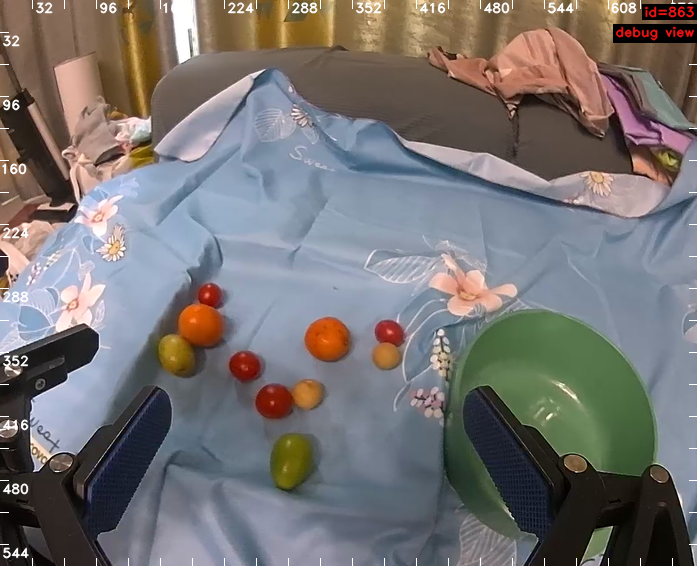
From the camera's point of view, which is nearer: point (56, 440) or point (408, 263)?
Point (56, 440) is closer to the camera.
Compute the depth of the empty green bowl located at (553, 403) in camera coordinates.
Close to 29.0 centimetres.
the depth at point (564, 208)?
Somewhere near 55.1 centimetres.
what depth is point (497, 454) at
About 8.5 centimetres.
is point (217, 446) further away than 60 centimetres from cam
Nope
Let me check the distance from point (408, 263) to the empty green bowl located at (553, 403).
Around 22.2 centimetres, point to point.
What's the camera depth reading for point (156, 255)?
39.3 centimetres or so.
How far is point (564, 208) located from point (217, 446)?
64.8 centimetres
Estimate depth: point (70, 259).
39.1 centimetres from the camera.
